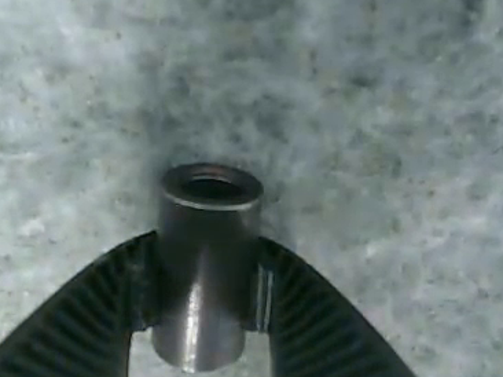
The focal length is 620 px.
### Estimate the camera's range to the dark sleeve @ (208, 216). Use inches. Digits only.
4.1

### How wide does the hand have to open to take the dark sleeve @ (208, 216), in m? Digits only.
0.018

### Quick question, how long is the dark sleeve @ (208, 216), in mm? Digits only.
39

